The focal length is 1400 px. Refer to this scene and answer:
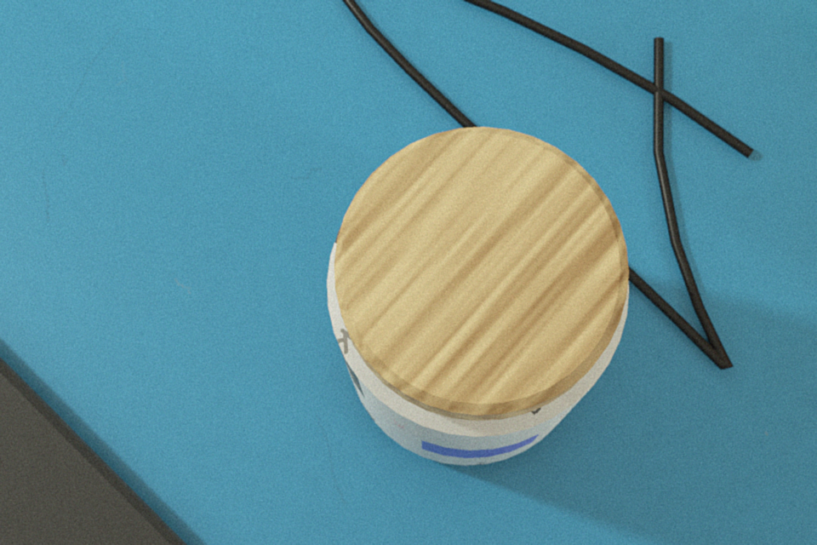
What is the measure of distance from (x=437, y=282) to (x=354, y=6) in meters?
0.15

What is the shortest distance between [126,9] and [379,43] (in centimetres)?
7.6

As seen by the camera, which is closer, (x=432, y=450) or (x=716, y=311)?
(x=432, y=450)

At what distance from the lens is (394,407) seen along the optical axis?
298 mm

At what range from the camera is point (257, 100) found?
1.336 ft

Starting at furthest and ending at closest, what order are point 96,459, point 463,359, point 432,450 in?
point 96,459 > point 432,450 > point 463,359

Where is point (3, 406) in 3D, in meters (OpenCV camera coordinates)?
(-0.109, 0.036, 0.377)

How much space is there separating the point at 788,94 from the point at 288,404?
6.68 inches

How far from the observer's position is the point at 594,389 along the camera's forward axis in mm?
388

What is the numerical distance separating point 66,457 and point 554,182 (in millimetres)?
164

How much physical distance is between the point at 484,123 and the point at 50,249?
130mm

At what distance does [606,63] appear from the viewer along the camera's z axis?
15.95 inches

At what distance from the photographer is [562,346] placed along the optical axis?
280 millimetres

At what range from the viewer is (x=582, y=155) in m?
0.40

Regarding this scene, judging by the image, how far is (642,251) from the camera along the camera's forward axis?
1.301 feet

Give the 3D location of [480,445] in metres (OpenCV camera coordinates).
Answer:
(0.016, 0.040, 0.320)

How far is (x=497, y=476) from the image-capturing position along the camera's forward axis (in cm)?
38.4

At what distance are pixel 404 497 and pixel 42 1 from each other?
181mm

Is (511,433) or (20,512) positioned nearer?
(511,433)

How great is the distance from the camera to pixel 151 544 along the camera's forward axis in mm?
369

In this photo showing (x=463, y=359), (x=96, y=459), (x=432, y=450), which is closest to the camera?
(x=463, y=359)

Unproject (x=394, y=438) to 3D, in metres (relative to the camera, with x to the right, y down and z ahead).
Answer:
(-0.004, 0.045, 0.375)

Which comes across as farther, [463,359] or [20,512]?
[20,512]
